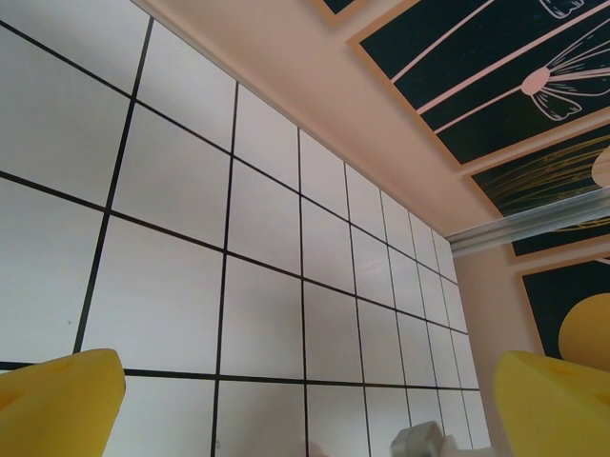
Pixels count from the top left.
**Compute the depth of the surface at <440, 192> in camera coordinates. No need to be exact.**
Roughly 69 centimetres.

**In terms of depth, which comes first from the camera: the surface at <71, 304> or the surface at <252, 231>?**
The surface at <71, 304>.

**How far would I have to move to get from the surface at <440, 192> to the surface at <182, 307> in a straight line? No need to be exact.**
Roughly 56 centimetres.

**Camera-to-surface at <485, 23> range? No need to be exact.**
Roughly 39 centimetres.

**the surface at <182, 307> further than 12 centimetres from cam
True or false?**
True.

